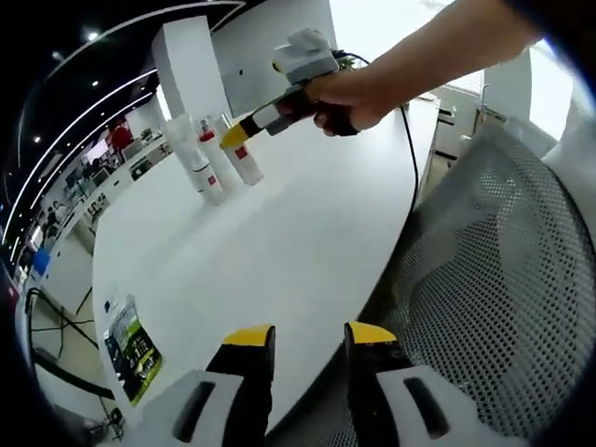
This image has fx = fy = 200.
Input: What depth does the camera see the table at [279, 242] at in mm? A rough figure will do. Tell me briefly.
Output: Maybe 248 millimetres.
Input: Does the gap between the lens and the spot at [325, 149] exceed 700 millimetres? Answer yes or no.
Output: No
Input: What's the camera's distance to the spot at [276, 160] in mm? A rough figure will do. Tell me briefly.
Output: Somewhere near 422 millimetres.
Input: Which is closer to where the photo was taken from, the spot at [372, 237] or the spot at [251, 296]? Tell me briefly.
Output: The spot at [251, 296], it seems.
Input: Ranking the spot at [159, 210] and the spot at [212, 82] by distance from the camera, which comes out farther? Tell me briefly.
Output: The spot at [212, 82], I'd say.
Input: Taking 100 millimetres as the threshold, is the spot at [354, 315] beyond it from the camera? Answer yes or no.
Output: Yes
